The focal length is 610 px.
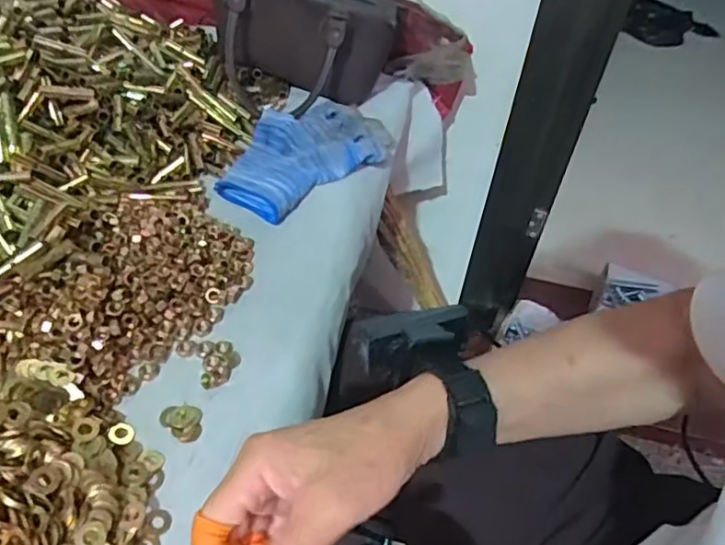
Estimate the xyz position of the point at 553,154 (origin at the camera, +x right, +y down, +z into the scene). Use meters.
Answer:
(0.314, -0.195, 1.010)

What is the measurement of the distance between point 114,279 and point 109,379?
0.079 meters

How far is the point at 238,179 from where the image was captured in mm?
560

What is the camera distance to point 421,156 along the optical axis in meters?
0.772

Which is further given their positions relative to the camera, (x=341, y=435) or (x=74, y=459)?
(x=74, y=459)

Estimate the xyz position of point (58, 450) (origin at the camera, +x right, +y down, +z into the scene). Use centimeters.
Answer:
(-18.5, 10.9, 37.4)

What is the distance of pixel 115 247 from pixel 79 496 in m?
0.202

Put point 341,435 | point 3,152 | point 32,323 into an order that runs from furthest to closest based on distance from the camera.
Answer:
point 3,152 > point 32,323 > point 341,435

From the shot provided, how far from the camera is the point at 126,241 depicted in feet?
1.626

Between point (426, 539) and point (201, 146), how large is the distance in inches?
16.68

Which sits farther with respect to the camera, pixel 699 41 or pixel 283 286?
pixel 699 41

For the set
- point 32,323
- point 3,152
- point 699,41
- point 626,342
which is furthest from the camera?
point 699,41

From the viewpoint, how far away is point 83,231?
491 mm

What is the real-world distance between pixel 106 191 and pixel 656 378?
1.511 ft

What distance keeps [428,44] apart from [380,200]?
0.657 ft

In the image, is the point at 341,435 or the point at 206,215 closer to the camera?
the point at 341,435

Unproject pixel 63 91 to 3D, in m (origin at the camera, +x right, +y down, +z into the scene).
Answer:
(-0.260, -0.157, 0.532)

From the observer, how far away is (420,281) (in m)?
0.841

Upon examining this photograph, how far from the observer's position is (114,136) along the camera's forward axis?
0.557 m

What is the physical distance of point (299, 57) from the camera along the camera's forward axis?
2.205 ft

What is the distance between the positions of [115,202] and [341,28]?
27.9 cm

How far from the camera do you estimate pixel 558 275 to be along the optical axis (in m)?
1.195

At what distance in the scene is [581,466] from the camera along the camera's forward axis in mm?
479
